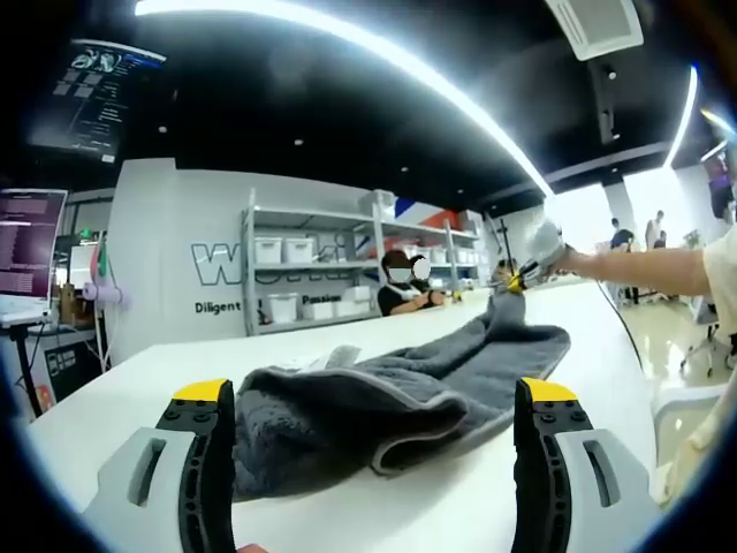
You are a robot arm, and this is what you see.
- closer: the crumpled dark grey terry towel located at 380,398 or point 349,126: the crumpled dark grey terry towel located at 380,398
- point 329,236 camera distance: 325cm
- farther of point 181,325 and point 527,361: point 181,325
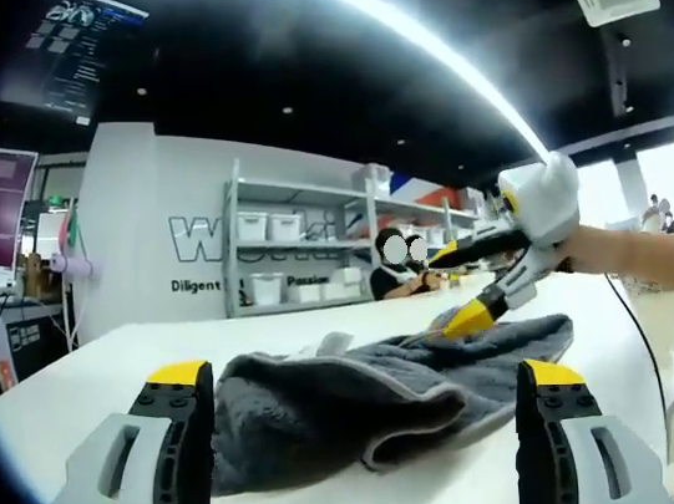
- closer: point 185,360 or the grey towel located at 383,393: the grey towel located at 383,393
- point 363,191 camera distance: 321cm
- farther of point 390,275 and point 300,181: point 300,181
